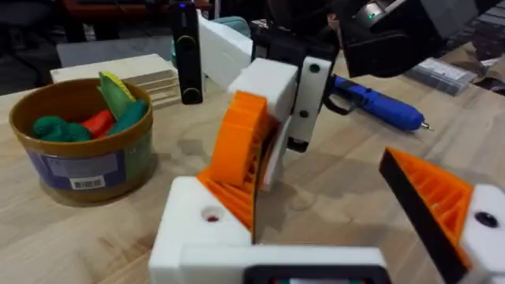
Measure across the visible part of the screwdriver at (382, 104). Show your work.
True size ≈ 4.3 cm
Endpoints: (377, 116), (387, 96)
Size in the image = √((387 − 377)² + (116 − 96)²) = 22 px
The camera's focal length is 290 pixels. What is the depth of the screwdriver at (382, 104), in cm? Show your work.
Depth = focal length × true size ÷ size in the image = 290 × 4.3 ÷ 22 = 56.7 cm
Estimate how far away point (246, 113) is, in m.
0.149
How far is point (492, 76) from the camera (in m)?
1.088
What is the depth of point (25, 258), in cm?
27.6
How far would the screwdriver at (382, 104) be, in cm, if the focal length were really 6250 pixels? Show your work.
Depth = focal length × true size ÷ size in the image = 6250 × 4.3 ÷ 22 = 1221.6 cm
